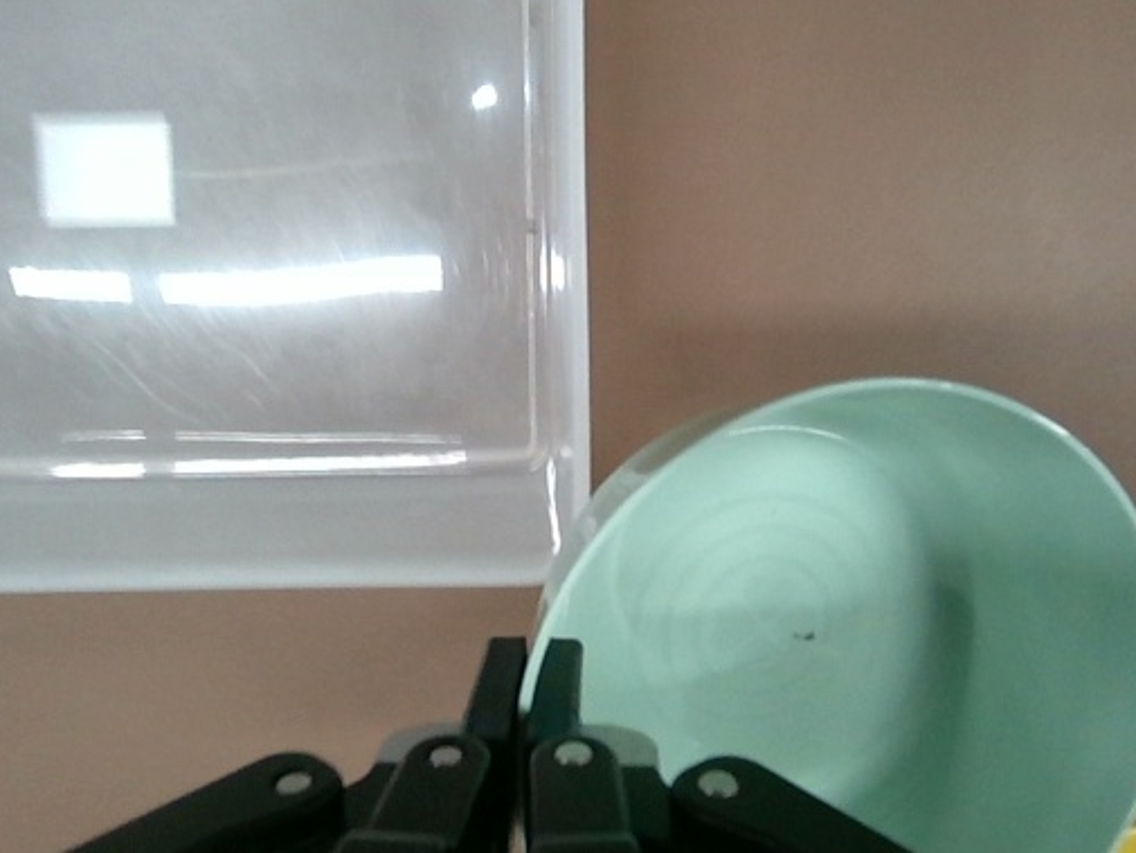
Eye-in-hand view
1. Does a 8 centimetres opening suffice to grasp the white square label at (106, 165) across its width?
yes
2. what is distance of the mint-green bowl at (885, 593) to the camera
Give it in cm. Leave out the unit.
18.8
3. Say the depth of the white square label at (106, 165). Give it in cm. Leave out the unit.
29.6
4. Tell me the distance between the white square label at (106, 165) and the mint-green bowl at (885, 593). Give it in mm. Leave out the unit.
281
